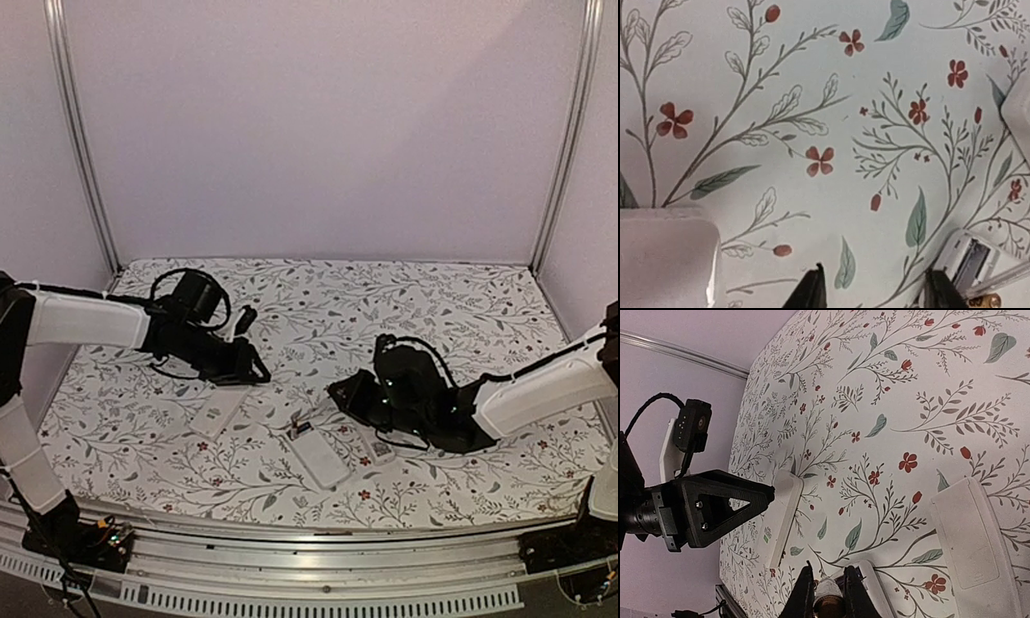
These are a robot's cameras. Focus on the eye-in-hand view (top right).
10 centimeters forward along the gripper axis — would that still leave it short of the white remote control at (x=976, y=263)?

No

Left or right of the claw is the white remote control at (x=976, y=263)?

Right

